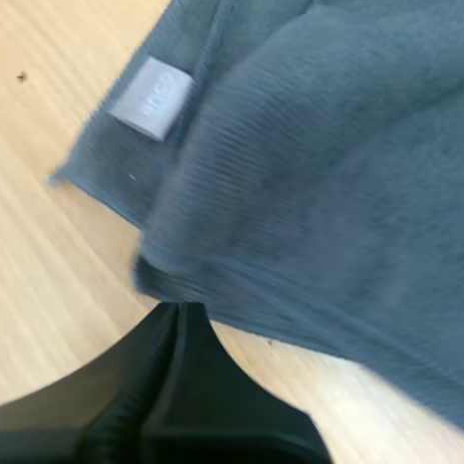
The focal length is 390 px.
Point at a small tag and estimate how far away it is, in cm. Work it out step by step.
Location: (150, 104)
Edges: (134, 127), (170, 66)
Apparent size = sqrt((170 - 134)^2 + (127 - 66)^2) = 71 px
Actual size: about 3.1 cm
Distance = focal length * actual size / apparent size = 390 * 3.1 / 71 = 17.0 cm
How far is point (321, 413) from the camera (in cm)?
15.2
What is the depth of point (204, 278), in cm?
15.4
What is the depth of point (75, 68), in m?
0.172
